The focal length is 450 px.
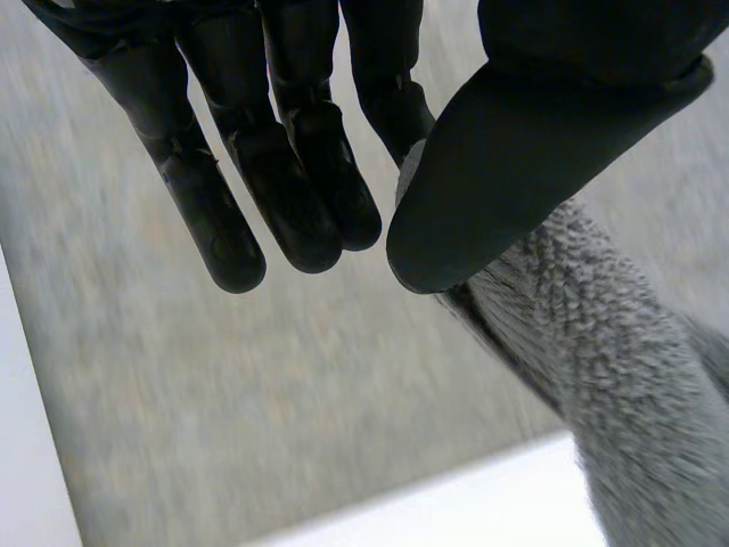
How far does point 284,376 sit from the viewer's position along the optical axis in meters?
0.572

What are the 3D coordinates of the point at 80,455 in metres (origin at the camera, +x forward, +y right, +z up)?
(0.538, -0.347, -0.216)

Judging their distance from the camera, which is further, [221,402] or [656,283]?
[656,283]

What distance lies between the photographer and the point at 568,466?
0.518m

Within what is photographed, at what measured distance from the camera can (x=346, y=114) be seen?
0.598 metres

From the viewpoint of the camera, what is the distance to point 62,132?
55.4cm

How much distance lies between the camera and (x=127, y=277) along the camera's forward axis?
1.821ft

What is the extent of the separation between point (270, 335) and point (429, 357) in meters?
0.211

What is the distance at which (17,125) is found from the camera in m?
0.548

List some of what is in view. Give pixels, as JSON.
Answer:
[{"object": "towel", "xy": [592, 331]}]

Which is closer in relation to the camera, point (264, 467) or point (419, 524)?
point (419, 524)

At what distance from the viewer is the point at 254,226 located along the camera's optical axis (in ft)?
1.899

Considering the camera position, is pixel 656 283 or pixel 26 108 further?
pixel 656 283

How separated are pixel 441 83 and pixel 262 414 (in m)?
0.505

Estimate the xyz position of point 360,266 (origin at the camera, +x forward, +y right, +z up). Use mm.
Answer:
(591, -7, 15)

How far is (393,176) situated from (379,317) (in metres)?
0.191

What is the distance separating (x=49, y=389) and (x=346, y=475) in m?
0.381

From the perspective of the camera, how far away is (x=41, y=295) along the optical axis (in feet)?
1.779
